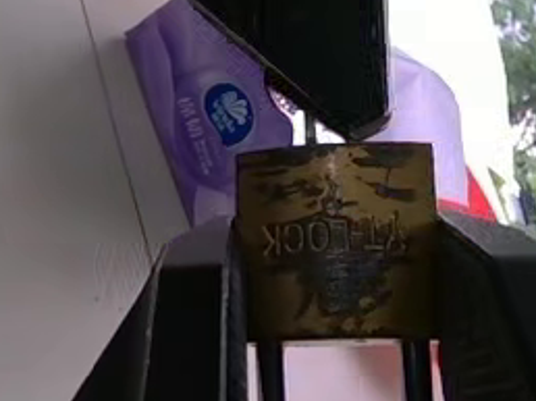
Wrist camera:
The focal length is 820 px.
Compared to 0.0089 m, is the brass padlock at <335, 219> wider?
Yes
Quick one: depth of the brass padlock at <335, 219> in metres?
0.096 m
